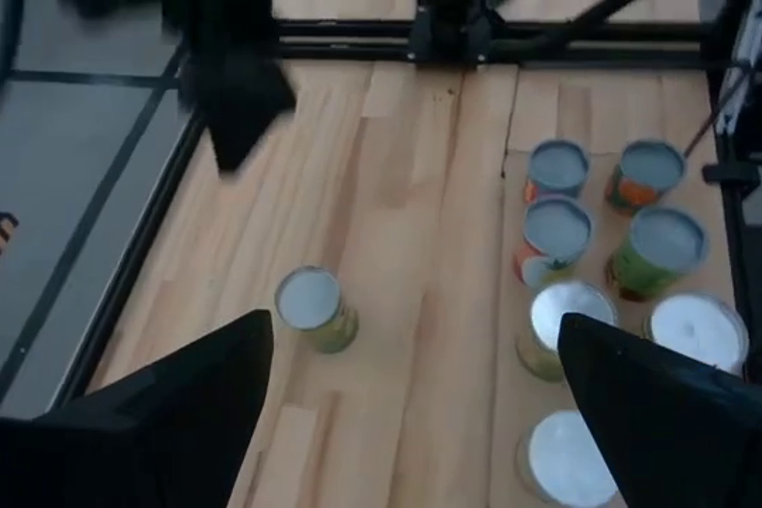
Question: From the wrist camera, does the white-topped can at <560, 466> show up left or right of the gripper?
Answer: Right, I think.

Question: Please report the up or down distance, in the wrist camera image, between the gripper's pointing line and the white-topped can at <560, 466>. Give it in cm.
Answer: 19.8 cm down in the wrist view.

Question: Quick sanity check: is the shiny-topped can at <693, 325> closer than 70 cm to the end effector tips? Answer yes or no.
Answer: Yes

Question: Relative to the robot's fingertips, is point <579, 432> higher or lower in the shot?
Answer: Point <579, 432> is lower in the shot.

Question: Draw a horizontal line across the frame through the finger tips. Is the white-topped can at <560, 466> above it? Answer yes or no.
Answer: No.

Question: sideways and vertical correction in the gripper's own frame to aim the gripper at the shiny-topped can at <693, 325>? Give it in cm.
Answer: It's 23.3 cm right and 11.6 cm down.

